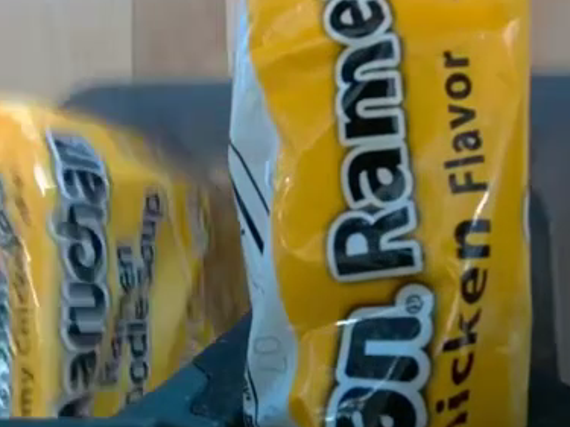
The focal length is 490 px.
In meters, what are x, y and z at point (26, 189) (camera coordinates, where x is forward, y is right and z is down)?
(0.116, -0.060, -0.006)

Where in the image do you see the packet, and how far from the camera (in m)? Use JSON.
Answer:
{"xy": [388, 215], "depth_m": 0.065}

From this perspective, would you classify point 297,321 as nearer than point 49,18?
Yes

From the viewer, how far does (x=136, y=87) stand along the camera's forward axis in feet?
0.661

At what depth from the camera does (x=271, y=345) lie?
0.068 m

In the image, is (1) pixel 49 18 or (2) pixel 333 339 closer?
(2) pixel 333 339

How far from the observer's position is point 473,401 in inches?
2.33

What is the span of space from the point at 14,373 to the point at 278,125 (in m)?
0.087

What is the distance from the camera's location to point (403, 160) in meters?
0.065

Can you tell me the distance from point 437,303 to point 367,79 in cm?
3.1

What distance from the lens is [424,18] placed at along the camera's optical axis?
6.6 centimetres

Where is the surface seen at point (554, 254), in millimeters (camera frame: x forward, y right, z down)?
(205, 114, 17)

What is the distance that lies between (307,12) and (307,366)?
4.8cm

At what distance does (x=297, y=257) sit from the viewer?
0.222 ft

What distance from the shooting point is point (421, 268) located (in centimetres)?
6.3

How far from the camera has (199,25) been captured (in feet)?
0.800

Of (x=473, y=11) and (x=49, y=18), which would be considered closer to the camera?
(x=473, y=11)
